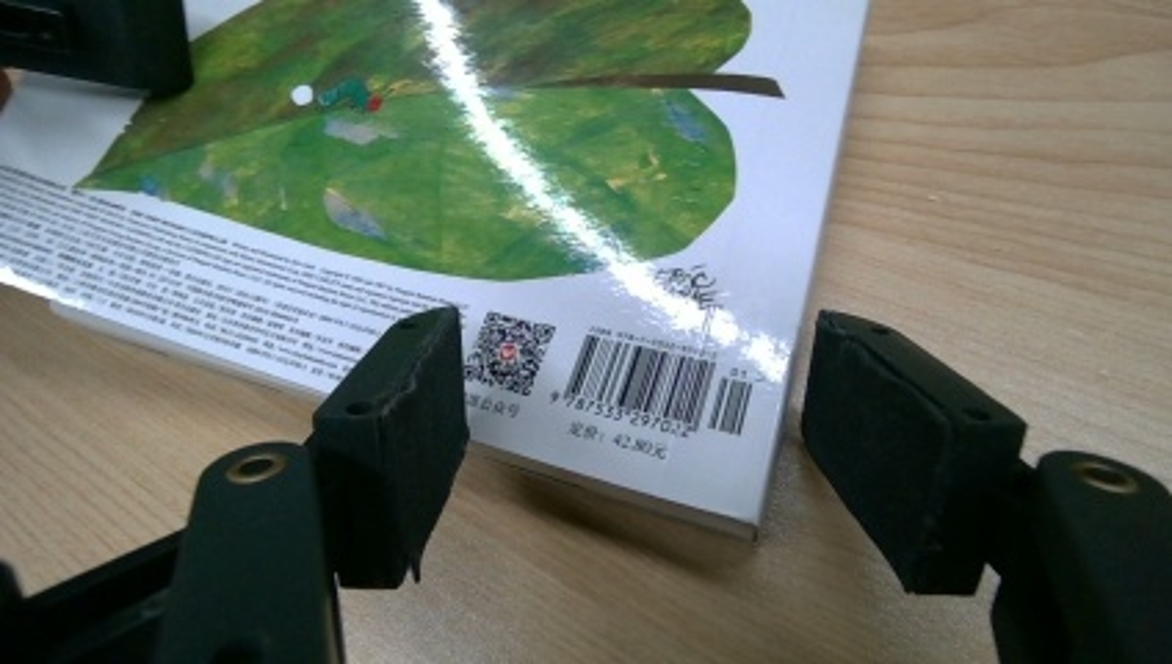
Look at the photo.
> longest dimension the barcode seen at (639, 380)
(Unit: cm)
approximately 2.1 centimeters
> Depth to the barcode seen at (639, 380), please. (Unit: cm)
approximately 9.2 centimeters
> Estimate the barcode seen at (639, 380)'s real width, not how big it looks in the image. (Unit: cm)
approximately 1.0 centimeters
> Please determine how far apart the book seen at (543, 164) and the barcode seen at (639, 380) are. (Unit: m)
approximately 0.051 meters
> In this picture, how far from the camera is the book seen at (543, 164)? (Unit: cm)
approximately 11.8 centimeters
